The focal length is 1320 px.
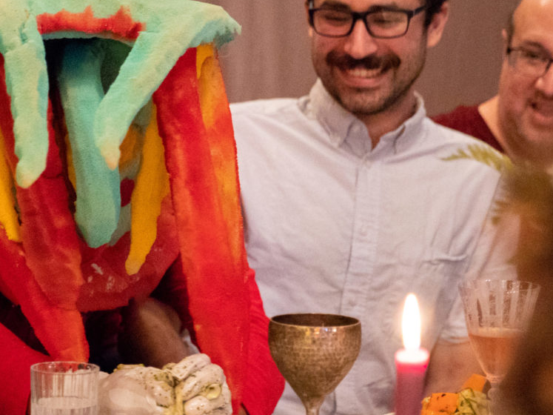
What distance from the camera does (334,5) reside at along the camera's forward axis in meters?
2.89

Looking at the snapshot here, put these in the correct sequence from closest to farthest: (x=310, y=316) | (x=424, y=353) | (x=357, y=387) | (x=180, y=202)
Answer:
(x=424, y=353)
(x=310, y=316)
(x=180, y=202)
(x=357, y=387)

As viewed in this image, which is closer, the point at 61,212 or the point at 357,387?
the point at 61,212

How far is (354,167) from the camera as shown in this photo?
2956mm

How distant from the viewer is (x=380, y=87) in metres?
2.91

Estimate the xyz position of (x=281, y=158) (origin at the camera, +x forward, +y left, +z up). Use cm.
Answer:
(297, -1, 11)

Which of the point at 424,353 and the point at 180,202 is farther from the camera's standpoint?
the point at 180,202

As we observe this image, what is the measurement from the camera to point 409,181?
297cm

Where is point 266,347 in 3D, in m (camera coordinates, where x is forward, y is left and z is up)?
(2.19, 0.02, -0.23)

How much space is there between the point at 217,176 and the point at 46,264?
0.29 meters

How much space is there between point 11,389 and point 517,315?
757mm

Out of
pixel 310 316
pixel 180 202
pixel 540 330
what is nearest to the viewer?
pixel 540 330

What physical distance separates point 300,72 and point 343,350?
262 centimetres

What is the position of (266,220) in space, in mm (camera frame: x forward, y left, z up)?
(2899, 23, -29)

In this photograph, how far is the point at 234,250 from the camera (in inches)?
79.4

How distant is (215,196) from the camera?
198cm

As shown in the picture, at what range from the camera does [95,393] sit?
1.58 metres

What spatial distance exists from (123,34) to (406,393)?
3.30 ft

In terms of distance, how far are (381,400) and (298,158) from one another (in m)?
0.57

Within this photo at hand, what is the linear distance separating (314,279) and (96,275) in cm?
92

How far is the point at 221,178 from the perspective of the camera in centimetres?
199

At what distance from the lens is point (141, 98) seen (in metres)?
1.83
